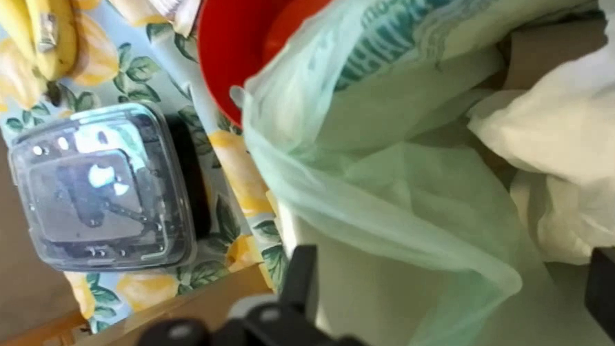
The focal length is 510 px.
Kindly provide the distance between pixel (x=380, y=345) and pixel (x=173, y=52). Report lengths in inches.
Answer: 14.0 inches
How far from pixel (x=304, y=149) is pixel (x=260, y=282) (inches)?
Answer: 12.4 inches
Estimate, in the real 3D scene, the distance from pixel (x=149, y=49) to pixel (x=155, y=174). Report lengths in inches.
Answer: 4.4 inches
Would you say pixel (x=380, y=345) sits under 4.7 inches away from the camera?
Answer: nope
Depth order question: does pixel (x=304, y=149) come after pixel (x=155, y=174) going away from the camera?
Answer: nope
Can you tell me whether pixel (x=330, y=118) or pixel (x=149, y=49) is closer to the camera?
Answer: pixel (x=330, y=118)
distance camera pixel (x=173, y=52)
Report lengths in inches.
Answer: 18.0 inches
